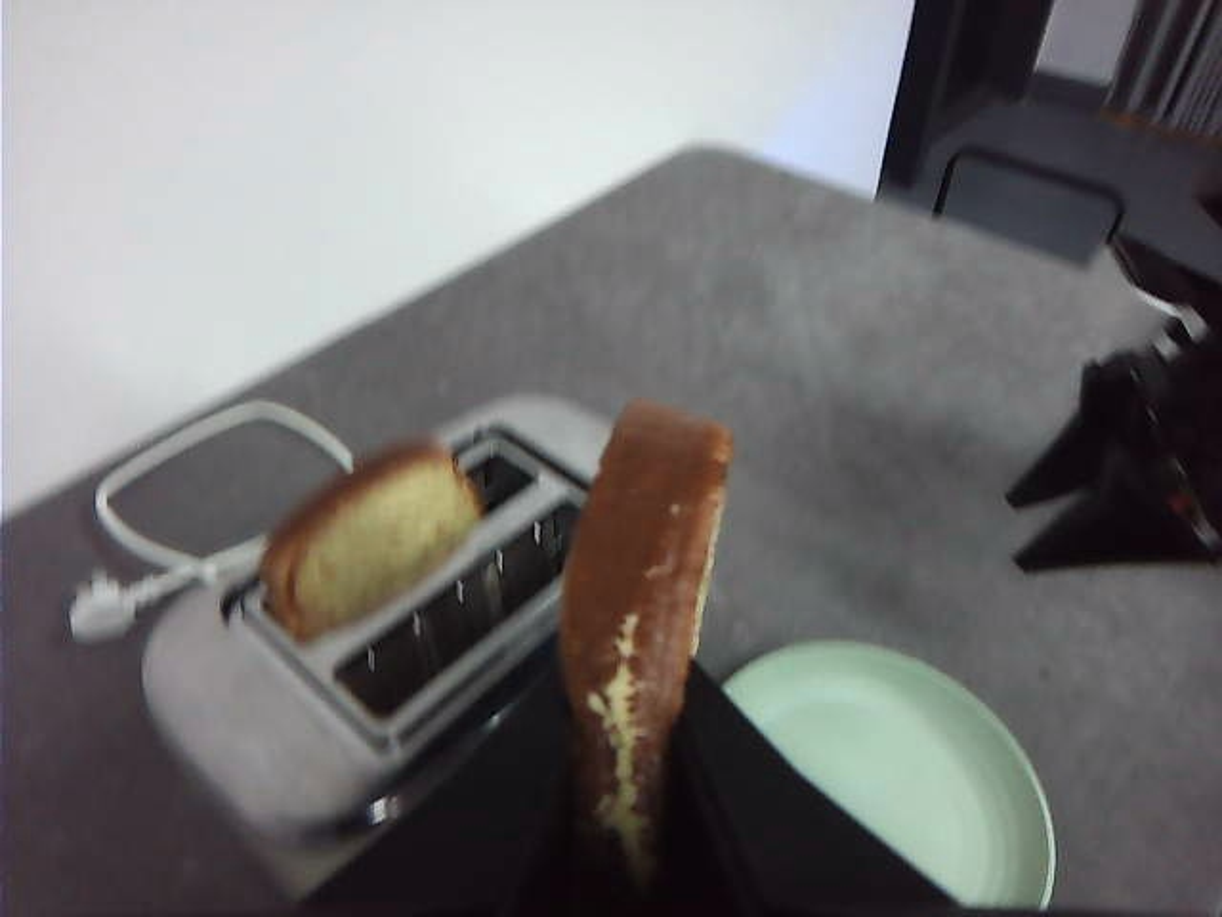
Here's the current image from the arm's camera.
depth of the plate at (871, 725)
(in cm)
About 54.8 cm.

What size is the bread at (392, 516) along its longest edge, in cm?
Estimated 10.3 cm.

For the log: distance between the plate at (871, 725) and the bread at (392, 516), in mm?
Close to 335 mm.

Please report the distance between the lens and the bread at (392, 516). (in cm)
It's about 39.2 cm away.

